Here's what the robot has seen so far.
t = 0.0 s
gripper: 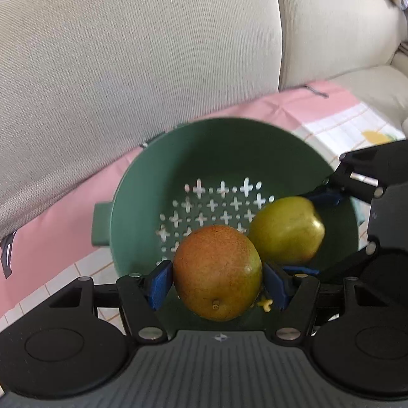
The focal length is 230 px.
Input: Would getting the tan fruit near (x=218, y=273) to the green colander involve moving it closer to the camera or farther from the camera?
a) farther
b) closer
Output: a)
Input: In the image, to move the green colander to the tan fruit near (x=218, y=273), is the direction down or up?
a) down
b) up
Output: a)
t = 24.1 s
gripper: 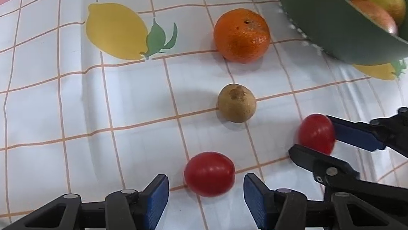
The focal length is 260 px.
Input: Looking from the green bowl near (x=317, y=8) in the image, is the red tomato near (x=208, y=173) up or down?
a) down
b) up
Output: a)
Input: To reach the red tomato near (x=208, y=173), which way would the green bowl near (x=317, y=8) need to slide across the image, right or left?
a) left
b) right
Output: a)
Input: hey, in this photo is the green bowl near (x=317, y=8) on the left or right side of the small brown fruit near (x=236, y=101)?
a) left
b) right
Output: b)
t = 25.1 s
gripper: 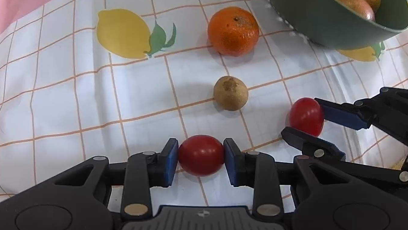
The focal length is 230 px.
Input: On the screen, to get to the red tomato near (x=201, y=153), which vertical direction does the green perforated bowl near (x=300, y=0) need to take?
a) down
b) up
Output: a)
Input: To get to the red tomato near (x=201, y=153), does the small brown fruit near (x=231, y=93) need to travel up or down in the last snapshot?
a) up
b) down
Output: b)
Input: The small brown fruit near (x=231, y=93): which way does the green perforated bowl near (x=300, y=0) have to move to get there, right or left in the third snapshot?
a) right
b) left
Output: b)
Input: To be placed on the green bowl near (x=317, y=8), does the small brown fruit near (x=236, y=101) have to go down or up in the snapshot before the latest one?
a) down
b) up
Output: b)
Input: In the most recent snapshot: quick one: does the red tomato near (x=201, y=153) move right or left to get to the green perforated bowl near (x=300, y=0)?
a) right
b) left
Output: a)
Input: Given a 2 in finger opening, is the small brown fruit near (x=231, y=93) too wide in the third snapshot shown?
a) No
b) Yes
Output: a)
